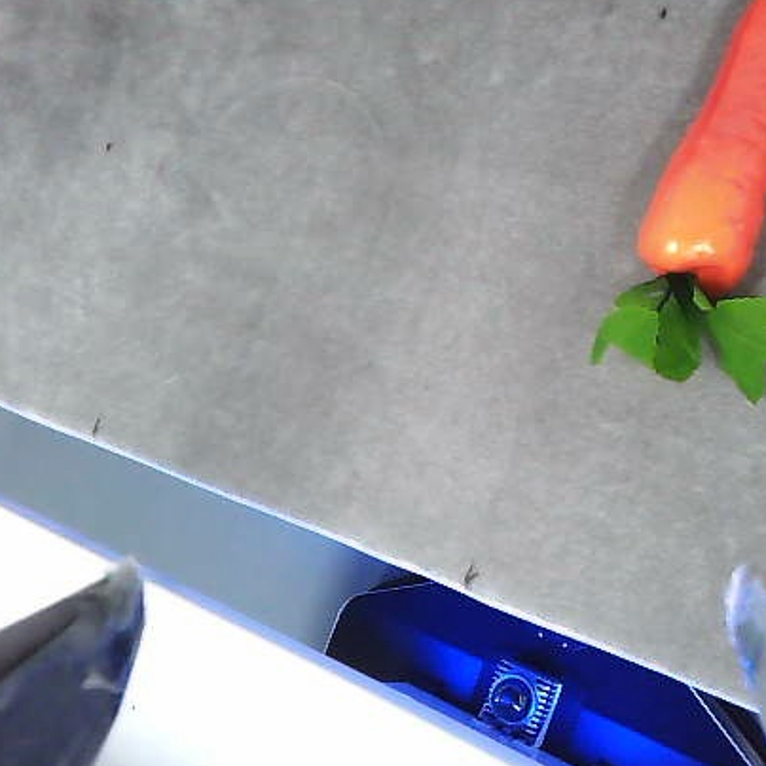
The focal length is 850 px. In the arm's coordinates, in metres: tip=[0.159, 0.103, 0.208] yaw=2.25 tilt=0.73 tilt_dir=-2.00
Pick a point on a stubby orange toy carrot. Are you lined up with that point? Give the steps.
Stubby orange toy carrot: pixel (700, 230)
Where the gripper would land if lowered straight down: (639, 633)
Error right in the image ≈ 0.034 m
Error up in the image ≈ 0.136 m
Image right, in the arm's axes = (cos(yaw), sin(yaw)) = (cos(2.25), sin(2.25)) = (-0.628, 0.778)
Image up, in the arm's axes = (-sin(yaw), cos(yaw)) = (-0.778, -0.628)
Move = error right × image right + error up × image up = 0.034 × (-0.628, 0.778) + 0.136 × (-0.778, -0.628) = (-0.127, -0.059) m
Target = tip + move = (0.159, 0.103) + (-0.127, -0.059) = (0.032, 0.044) m
Distance to move = √((-0.127)² + (-0.059)²) = 0.140 m
Lined up (within 0.02 m)? 0.140 ≥ 0.02, so no
